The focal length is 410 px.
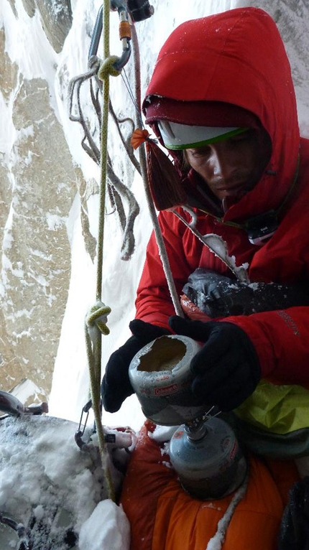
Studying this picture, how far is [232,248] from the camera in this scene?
877 mm

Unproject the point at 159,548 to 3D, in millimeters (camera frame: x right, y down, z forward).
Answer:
(7, 426, 636)

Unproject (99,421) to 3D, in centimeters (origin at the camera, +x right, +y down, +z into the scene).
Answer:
(-9, 25, 70)

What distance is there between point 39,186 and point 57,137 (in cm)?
74

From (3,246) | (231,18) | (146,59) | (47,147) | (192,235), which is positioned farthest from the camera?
(3,246)

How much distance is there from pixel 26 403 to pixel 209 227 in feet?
20.4

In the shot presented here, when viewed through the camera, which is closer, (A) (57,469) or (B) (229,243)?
(A) (57,469)

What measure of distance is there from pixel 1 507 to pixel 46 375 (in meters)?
5.81

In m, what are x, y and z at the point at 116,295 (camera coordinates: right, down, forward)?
(-0.23, 0.12, 2.45)

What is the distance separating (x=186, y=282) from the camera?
1003mm

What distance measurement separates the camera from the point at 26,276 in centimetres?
623

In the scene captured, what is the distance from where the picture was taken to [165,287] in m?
1.01

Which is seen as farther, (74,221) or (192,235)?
(74,221)

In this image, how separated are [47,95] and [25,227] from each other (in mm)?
1870

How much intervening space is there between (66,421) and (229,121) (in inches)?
24.9

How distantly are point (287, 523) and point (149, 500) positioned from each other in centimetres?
23

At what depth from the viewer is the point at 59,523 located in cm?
65

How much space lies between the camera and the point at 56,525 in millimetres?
652

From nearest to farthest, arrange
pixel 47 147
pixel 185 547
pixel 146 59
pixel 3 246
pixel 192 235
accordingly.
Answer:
1. pixel 185 547
2. pixel 192 235
3. pixel 146 59
4. pixel 47 147
5. pixel 3 246

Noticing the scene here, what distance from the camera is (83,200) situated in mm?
4234

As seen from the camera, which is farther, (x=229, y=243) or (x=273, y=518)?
(x=229, y=243)

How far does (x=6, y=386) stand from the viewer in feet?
23.4

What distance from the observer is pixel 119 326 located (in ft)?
7.68
